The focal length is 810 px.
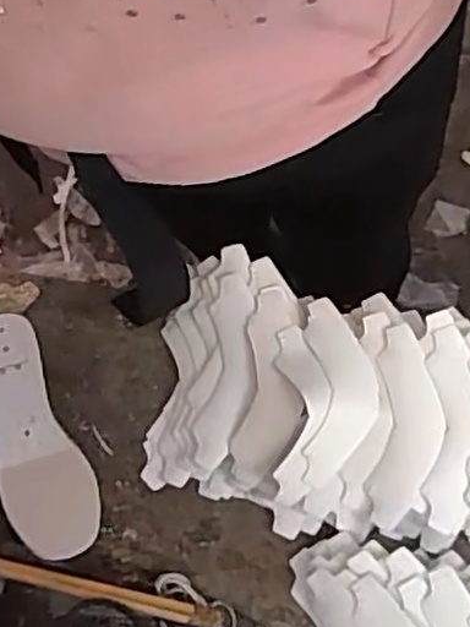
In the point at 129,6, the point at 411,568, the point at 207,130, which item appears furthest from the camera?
the point at 411,568

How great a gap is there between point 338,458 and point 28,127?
0.859ft

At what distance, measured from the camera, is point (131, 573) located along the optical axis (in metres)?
0.501

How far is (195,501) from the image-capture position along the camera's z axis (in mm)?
514

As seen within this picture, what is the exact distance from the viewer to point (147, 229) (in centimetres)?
44.8

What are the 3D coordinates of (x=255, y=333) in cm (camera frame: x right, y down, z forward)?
(1.3, 1.2, 49.8)

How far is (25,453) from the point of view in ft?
1.685

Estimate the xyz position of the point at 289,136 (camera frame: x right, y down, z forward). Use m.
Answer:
(0.028, -0.091, 0.413)

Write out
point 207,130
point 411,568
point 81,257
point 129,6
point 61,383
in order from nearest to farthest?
point 129,6 < point 207,130 < point 411,568 < point 61,383 < point 81,257

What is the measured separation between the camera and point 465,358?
484mm

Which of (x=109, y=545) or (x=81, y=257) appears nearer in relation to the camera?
(x=109, y=545)

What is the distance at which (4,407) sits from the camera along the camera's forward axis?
520mm

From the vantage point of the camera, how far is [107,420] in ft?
1.719

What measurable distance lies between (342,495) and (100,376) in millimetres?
171

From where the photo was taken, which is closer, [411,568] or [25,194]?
[411,568]

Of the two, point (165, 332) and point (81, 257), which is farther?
point (81, 257)

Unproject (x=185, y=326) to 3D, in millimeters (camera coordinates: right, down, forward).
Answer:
(-32, 8, 521)

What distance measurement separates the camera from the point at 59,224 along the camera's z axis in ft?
4.259

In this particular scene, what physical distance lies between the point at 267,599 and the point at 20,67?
1.115 ft

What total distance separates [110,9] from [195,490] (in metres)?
0.334

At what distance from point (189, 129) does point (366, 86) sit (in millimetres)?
118

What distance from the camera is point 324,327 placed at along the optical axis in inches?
19.60

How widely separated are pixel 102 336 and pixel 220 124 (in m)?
0.218
